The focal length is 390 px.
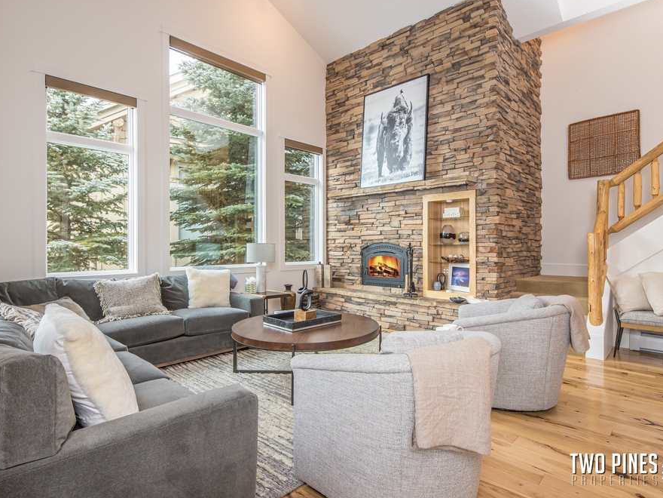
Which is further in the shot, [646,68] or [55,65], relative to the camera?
[646,68]

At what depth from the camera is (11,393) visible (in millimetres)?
1046

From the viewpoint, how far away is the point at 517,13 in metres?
4.77

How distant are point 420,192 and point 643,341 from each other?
3.05 m

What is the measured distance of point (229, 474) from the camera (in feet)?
4.62

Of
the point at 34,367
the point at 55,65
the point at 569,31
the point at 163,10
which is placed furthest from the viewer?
the point at 569,31

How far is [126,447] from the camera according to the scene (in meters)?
1.21

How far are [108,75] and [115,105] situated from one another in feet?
0.98

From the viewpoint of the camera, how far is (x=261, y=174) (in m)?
5.70

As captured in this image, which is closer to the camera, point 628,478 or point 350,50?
point 628,478

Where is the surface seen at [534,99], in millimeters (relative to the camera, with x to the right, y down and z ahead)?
(3012, -2204, 5677)

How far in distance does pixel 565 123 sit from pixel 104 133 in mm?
6017

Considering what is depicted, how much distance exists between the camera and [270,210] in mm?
5761

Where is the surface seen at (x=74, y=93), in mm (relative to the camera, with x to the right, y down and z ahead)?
(-2572, -1554, 4082)

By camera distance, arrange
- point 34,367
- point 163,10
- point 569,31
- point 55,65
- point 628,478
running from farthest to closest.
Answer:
point 569,31 > point 163,10 > point 55,65 > point 628,478 > point 34,367

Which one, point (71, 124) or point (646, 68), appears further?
point (646, 68)

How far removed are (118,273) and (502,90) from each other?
16.1ft

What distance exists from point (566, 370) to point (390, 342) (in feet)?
8.92

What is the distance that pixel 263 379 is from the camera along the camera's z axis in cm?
338

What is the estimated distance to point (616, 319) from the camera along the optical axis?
403cm

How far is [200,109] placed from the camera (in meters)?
5.08

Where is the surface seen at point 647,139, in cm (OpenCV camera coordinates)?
(416, -144, 496)

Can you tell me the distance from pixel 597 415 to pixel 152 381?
280cm
